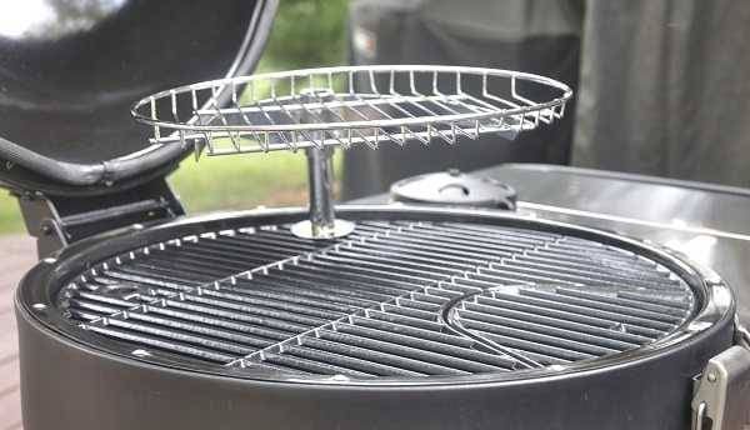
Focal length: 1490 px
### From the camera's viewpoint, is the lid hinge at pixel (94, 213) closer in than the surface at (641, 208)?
yes

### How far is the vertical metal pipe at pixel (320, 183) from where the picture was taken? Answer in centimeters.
Its depth is about 123.2 cm.

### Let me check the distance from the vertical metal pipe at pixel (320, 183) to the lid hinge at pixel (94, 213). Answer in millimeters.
~195 mm

